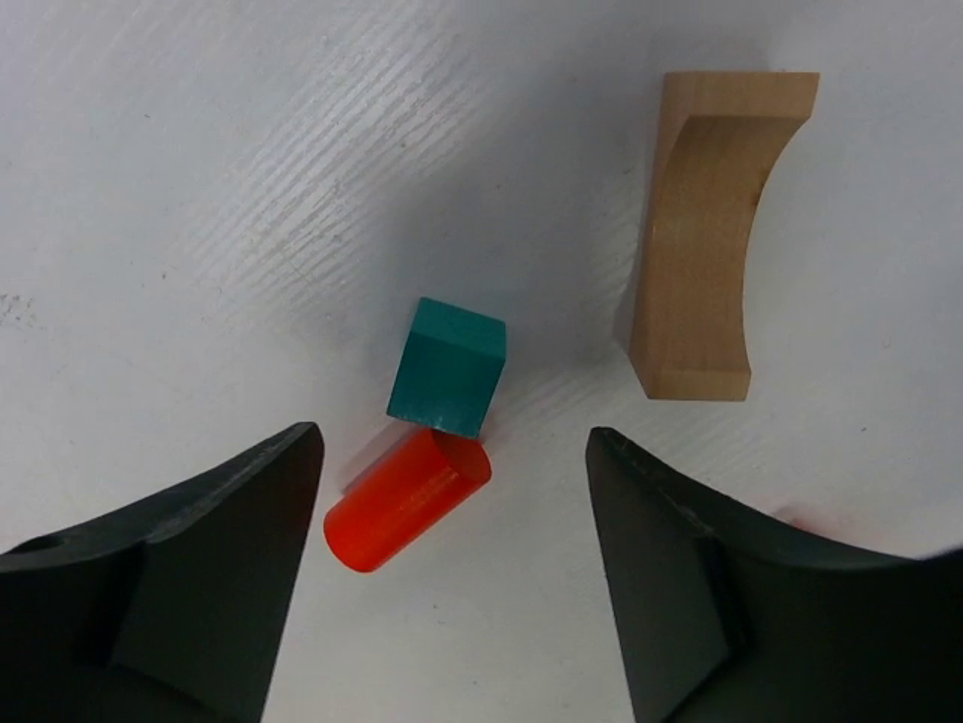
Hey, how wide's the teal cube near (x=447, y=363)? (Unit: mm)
Looks like 24 mm.
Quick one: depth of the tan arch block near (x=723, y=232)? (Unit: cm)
14.5 cm or so.
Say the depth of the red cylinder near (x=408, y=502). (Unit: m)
About 0.164 m.
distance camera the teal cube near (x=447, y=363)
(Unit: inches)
I'd estimate 5.7 in.
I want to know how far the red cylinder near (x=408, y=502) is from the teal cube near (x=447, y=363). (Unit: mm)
Roughly 45 mm.
